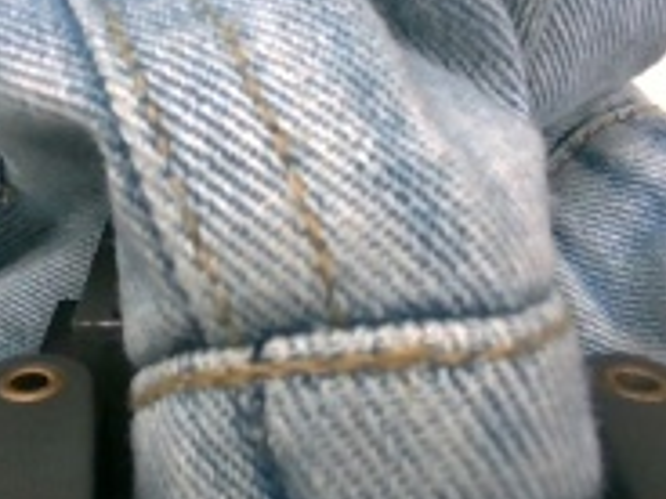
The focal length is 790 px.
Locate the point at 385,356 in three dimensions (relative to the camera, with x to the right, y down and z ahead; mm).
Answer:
(4, 8, 63)

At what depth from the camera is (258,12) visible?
0.069 metres

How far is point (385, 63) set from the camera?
0.069 meters

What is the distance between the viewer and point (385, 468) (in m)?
0.062

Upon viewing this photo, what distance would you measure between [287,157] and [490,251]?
0.018 m

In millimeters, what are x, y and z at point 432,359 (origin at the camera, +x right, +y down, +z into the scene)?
(7, 8, 63)

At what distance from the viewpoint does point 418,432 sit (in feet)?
0.205

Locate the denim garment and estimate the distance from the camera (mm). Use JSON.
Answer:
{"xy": [305, 131], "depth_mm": 66}

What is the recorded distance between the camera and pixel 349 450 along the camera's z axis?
0.205 ft

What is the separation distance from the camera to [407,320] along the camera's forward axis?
2.54 inches

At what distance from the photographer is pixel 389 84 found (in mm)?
68

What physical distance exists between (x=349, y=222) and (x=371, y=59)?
0.049ft

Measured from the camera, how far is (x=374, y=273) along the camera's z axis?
65mm
